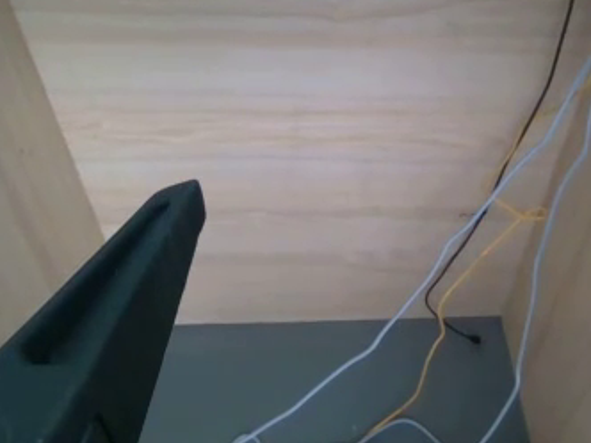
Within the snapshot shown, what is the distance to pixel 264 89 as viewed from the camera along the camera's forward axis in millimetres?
749

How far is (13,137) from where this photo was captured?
2.302 feet

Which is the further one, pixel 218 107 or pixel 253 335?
pixel 253 335

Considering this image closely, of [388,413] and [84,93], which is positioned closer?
[84,93]

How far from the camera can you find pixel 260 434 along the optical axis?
0.99 m

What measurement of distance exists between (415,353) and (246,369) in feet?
1.01

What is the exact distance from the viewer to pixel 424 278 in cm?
102.4

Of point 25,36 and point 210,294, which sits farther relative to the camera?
point 210,294

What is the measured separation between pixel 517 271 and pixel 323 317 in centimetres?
37.4

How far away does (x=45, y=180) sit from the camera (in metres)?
0.77

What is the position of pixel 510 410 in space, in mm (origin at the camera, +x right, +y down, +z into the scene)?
(380, 338, 979)

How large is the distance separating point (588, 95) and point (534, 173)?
15.5cm

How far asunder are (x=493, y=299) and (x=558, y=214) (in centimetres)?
28.4

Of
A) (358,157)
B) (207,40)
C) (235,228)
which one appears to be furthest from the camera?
(235,228)

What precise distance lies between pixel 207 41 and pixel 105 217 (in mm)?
352

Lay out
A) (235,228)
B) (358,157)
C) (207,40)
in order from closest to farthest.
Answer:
1. (207,40)
2. (358,157)
3. (235,228)

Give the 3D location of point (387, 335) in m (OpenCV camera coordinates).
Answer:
(0.177, 0.220, 1.085)

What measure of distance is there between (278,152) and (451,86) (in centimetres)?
25.2

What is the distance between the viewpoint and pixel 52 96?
2.523 ft

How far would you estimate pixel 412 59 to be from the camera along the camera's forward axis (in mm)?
706

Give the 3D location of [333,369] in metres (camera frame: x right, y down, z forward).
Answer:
(0.074, 0.272, 1.053)

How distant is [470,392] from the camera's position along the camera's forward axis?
1.00 meters

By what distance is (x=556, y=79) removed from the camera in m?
0.70
